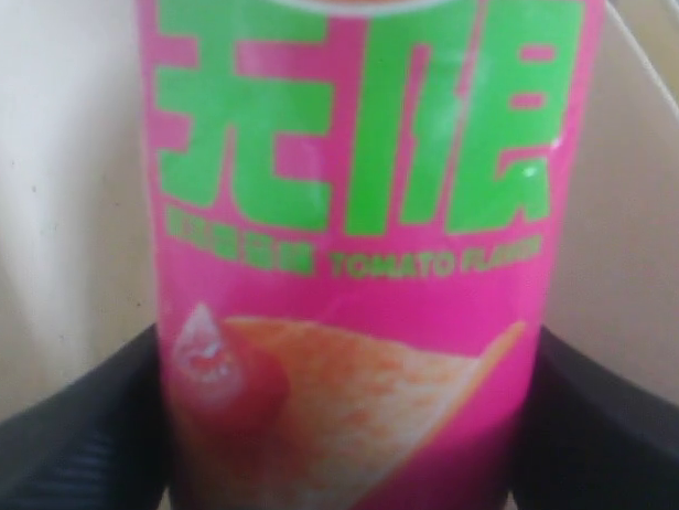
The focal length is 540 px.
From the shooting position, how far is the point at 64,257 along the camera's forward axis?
0.541 ft

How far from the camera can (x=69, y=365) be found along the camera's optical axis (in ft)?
0.526

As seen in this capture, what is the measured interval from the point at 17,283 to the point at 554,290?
163mm

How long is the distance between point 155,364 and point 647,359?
139 millimetres

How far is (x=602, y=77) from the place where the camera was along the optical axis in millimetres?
167

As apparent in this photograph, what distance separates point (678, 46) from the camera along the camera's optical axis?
17.3 centimetres

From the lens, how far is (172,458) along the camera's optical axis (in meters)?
0.083

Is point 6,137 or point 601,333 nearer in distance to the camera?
point 6,137

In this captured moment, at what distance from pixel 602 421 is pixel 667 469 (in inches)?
0.48

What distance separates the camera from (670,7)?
17.9cm

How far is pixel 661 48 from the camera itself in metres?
0.172

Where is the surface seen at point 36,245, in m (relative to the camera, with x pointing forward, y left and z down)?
(0.155, 0.086, -0.003)

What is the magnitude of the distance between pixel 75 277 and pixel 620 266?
0.547 ft

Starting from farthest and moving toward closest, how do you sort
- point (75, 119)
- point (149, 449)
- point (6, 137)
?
point (75, 119)
point (6, 137)
point (149, 449)

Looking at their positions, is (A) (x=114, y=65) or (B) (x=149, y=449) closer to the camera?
(B) (x=149, y=449)

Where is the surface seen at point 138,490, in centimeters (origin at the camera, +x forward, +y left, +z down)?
(6.7, 2.4, 2.8)

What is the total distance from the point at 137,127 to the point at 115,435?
0.487ft

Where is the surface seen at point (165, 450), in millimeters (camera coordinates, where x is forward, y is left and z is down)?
(79, 25, 28)

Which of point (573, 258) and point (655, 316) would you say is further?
point (573, 258)

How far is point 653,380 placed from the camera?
0.159m

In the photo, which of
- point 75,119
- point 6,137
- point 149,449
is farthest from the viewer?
point 75,119

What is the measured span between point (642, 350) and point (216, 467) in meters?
0.135

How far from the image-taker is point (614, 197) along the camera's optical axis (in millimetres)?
168
